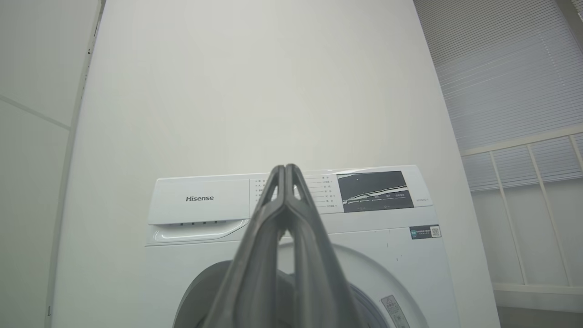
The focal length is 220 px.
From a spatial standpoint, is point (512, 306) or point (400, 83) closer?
point (400, 83)

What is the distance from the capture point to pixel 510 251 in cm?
136.7

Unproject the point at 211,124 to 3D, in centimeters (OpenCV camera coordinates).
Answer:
(-36.5, -15.5, 104.2)

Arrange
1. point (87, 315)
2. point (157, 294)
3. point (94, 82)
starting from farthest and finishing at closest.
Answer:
point (94, 82) > point (87, 315) > point (157, 294)

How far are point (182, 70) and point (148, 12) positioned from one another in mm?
403

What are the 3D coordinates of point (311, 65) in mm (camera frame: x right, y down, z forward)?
(108, -448, 1083)

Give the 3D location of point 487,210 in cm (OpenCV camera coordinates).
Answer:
(132.9, 35.7, 144.7)

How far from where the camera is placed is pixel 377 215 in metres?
0.471

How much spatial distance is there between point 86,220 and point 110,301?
1.162ft

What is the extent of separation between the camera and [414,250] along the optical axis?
45.5 centimetres

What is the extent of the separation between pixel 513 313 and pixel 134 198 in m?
2.200

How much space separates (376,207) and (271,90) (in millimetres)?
798

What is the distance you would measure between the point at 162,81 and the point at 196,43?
0.273 metres

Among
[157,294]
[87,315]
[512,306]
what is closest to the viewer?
[157,294]

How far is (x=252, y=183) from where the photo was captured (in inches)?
18.63

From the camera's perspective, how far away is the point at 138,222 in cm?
94.3

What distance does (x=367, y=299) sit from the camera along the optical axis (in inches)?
17.36

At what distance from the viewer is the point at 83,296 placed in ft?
2.828

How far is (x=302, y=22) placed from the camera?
1.144 metres

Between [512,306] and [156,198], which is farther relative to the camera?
[512,306]

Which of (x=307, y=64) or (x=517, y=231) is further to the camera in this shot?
(x=517, y=231)

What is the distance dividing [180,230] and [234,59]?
974mm

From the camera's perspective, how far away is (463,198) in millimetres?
1093
